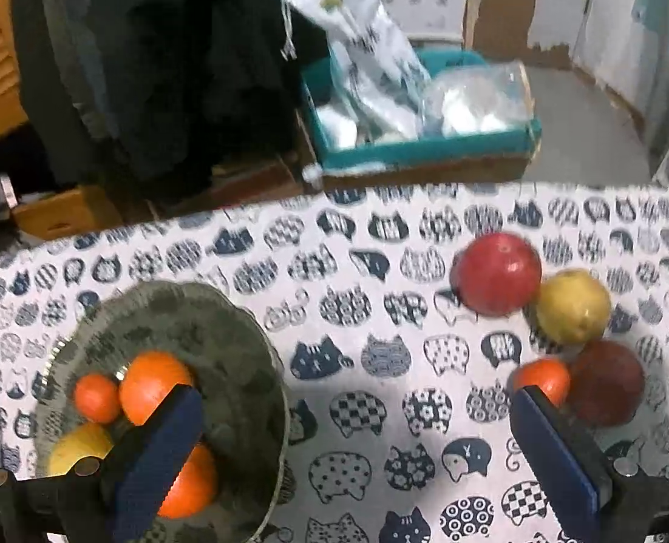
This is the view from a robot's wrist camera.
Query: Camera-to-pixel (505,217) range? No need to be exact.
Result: 35 cm
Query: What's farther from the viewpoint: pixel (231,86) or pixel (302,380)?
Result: pixel (231,86)
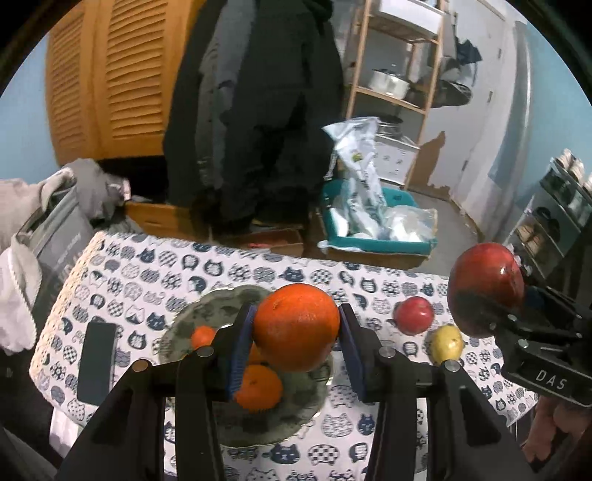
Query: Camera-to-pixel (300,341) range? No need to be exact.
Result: 9 cm
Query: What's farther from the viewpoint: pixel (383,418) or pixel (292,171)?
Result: pixel (292,171)
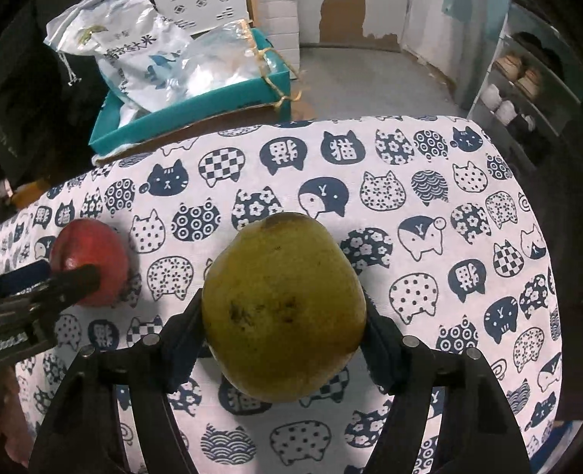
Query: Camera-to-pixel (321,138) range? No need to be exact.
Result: 19 cm
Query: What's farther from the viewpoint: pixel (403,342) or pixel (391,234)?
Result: pixel (391,234)
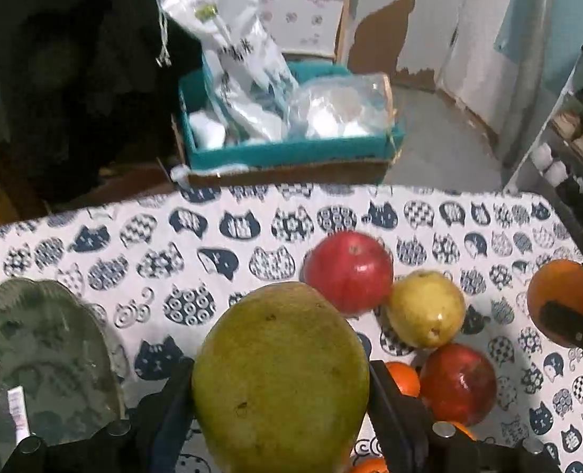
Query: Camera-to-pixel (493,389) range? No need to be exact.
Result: 20 cm
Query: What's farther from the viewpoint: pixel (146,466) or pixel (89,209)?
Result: pixel (89,209)
